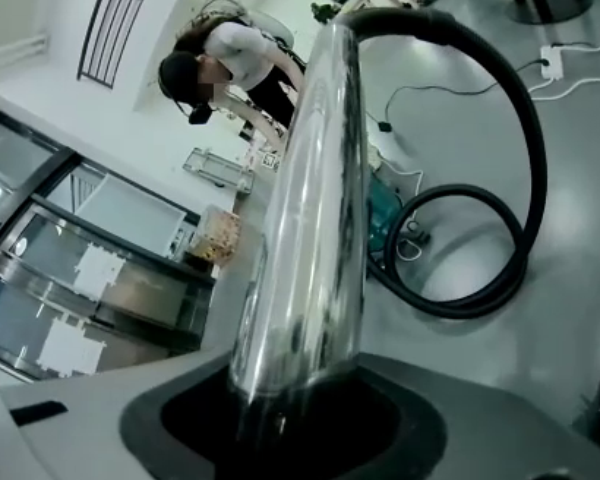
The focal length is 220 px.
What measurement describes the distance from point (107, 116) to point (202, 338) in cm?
352.7

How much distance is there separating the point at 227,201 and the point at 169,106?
2.386 metres

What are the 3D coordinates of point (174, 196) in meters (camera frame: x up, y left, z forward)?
(0.621, 1.773, 2.845)

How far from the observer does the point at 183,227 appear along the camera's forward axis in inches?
116.01

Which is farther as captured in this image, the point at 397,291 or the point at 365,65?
the point at 365,65

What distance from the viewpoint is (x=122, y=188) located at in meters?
2.491

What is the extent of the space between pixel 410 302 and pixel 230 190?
3362mm

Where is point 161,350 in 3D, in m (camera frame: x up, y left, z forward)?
(-1.178, 1.447, 1.945)

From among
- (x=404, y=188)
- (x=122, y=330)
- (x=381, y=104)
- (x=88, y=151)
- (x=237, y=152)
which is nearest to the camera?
(x=404, y=188)

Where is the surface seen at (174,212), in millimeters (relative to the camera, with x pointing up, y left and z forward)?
(400, 1821, 2937)

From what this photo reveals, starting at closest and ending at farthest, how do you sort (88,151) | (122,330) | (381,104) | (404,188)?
(404,188)
(381,104)
(122,330)
(88,151)

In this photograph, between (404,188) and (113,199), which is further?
(113,199)

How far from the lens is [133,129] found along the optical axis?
8.747 ft

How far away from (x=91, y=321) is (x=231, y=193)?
2628 mm

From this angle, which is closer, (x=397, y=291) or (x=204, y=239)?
(x=397, y=291)

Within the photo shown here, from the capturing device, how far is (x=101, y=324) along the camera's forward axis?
1637 mm

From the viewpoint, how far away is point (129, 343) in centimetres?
175.1

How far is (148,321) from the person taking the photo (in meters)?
1.990

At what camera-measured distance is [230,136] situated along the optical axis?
4.289 m

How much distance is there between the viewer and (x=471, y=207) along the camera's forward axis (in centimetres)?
70.7

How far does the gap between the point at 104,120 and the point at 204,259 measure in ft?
8.628

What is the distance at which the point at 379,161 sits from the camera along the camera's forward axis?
1.232 meters

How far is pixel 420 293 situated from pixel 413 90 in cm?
131.9
